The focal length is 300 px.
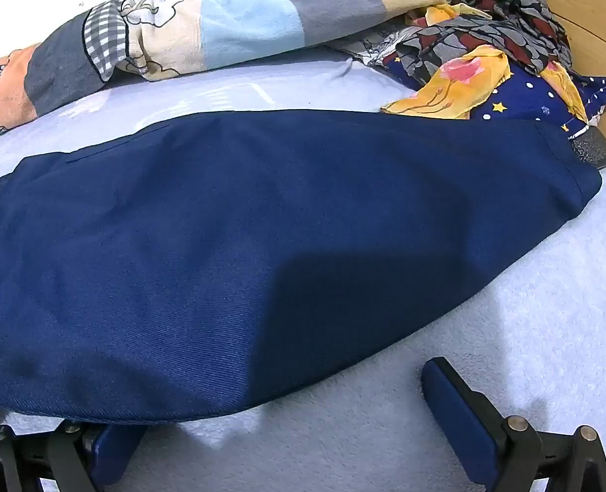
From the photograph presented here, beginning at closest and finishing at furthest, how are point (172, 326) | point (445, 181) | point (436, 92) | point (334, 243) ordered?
point (172, 326), point (334, 243), point (445, 181), point (436, 92)

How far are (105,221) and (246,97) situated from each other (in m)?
0.19

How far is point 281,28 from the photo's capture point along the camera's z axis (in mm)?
319

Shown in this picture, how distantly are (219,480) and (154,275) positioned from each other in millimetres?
76

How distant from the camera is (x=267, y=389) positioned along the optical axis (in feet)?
0.28

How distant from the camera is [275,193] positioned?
13.9 centimetres

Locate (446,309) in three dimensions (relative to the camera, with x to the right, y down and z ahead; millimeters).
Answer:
(58, 25, 113)

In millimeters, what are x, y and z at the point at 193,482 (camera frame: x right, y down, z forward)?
(-32, 69, 65)

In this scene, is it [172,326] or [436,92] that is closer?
[172,326]

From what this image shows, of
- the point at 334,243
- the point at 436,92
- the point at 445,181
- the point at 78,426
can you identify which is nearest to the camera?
the point at 78,426

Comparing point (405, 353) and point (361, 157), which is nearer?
point (405, 353)

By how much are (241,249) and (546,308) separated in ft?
0.49

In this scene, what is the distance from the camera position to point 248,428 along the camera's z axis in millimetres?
79

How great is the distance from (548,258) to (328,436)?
6.31 inches

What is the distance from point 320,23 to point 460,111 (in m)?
0.22

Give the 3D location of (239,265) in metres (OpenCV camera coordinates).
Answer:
(-0.023, 0.007, 0.111)

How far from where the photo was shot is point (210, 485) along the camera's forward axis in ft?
0.21

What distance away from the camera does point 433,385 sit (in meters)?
0.09

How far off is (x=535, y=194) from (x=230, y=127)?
20.9 cm

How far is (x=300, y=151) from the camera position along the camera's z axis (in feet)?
0.52

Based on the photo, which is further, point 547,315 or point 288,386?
point 547,315

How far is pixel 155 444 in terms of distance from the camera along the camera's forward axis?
0.07 m

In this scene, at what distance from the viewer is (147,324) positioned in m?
0.09
